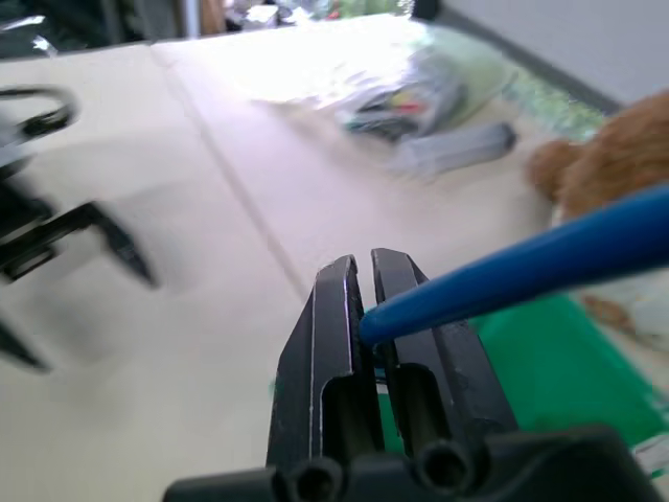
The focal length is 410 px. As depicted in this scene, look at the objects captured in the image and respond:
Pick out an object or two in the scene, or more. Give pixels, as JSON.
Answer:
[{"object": "cable", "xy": [523, 267]}]

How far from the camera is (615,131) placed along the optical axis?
0.969 ft

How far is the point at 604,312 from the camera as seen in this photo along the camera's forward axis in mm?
328

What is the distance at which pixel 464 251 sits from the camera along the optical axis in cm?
38.4

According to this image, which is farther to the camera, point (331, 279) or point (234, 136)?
point (234, 136)

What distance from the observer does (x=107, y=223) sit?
0.276m

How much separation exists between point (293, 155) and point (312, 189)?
0.178 feet

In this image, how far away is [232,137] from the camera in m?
0.423

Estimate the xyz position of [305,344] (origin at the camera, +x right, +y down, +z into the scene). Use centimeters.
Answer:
(-0.4, 1.5, 6.9)

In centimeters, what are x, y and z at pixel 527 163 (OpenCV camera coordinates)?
(22.6, -10.2, 47.5)

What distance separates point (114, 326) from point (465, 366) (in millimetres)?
255

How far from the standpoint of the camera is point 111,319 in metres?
0.262

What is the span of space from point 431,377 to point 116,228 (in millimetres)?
270

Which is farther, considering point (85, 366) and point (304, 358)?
point (85, 366)

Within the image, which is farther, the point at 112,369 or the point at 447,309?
the point at 112,369

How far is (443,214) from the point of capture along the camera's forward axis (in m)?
0.412

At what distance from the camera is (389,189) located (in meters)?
0.418

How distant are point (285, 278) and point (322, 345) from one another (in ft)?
0.835
